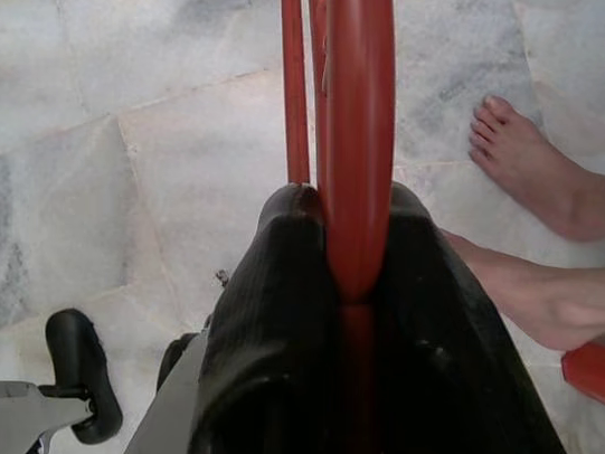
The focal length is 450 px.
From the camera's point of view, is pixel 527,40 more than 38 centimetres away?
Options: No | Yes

Yes

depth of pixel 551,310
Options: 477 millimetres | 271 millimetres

477 millimetres

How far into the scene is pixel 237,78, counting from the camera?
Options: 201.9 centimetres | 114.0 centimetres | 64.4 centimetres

64.4 centimetres

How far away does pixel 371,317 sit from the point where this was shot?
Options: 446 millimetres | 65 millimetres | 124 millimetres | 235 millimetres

65 millimetres

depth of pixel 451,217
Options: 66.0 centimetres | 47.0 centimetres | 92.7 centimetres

66.0 centimetres

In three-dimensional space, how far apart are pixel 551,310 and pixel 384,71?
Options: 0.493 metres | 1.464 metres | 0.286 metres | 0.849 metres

0.493 metres

